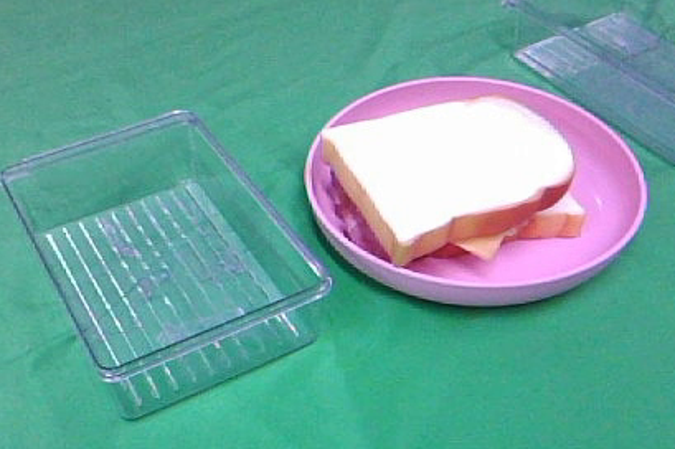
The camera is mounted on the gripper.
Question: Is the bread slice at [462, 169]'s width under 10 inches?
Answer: yes

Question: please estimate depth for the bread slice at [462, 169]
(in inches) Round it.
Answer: 20 inches

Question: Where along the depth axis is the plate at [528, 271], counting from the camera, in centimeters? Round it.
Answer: 50 centimeters

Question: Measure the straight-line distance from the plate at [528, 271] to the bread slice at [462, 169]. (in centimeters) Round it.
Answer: 8 centimeters

